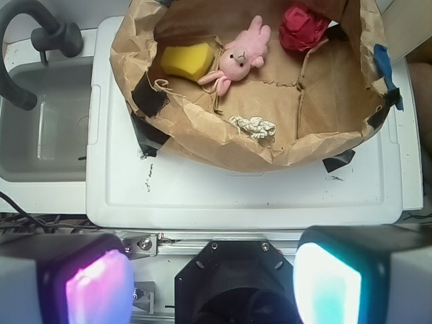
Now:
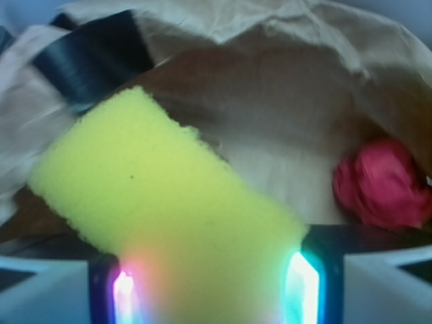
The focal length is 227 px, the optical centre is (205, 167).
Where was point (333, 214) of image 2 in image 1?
[285, 57]
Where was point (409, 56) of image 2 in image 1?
out of view
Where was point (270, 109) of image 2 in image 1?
[235, 13]
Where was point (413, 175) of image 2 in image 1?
[309, 14]
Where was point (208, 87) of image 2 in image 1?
[200, 10]
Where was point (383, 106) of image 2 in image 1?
out of view
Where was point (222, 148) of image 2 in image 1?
[216, 44]
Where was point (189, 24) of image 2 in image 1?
out of view
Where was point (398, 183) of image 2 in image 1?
[302, 18]
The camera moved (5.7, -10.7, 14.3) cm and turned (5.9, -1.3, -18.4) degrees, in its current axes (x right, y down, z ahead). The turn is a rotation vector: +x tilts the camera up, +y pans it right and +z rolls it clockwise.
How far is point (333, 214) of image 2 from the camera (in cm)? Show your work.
In image 1: (285, 57)
Lens distortion: small
Without the rotation = (285, 57) rotated by (-5.9, 1.3, 18.4) degrees = (314, 114)
Shift in y = 114 - 214 = -100 px
Pixels from centre = 114 - 167 = -53 px
Depth = (focal length * move down - pixels from centre * move ahead) / shift = (227 * (-10.7) - (-53) * 14.3) / (-100) = (-2428.9 - (-757.9)) / (-100) = -1671 / (-100) = 16.7 cm
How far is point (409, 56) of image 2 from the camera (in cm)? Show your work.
In image 1: out of view, so can't triangulate
Estimated depth ~ 7.7 cm
